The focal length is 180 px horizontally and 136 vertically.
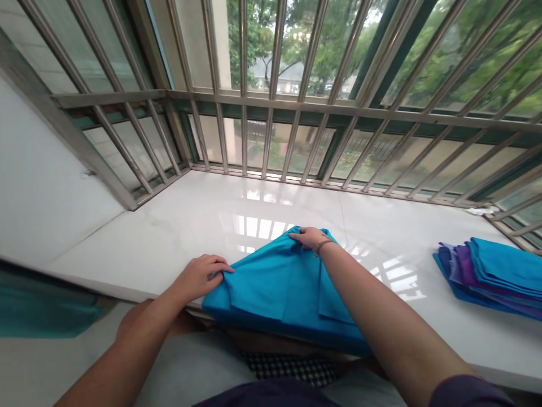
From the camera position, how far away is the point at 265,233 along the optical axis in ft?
4.852

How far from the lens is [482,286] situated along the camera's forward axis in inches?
17.67

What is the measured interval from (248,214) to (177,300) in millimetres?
901

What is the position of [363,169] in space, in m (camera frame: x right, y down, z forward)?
(2.216, -1.080, 4.199)

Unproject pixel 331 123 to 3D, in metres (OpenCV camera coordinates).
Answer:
(0.226, -0.397, 0.644)

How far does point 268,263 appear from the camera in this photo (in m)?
0.512

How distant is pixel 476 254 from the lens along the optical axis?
0.488 meters

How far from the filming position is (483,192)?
802 mm

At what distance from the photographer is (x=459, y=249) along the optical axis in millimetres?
536

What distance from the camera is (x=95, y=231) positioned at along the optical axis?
547 millimetres

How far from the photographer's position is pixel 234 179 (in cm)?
93.3

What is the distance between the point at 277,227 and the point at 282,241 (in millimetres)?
761

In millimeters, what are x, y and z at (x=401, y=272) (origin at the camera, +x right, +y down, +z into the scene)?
(1262, 873, 1757)

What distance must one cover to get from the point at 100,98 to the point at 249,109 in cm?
44.3

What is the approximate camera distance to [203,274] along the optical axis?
0.422m
